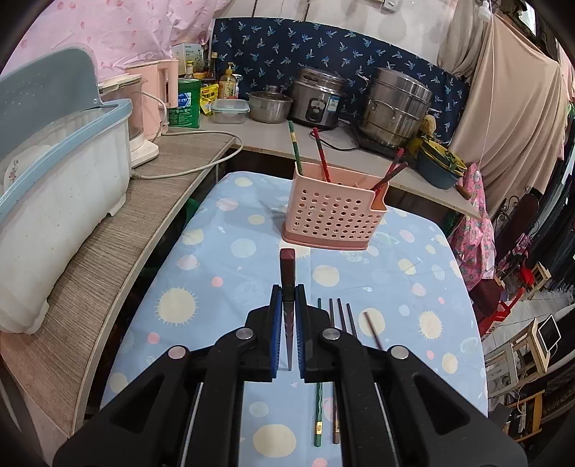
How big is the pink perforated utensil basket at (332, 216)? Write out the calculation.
Physical size ≈ 16.0 cm
Edges: (328, 248), (345, 169)
Apparent size = √((345 − 328)² + (248 − 169)²) = 81 px
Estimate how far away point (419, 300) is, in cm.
37.8
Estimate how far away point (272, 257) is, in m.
0.402
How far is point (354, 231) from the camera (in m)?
0.422
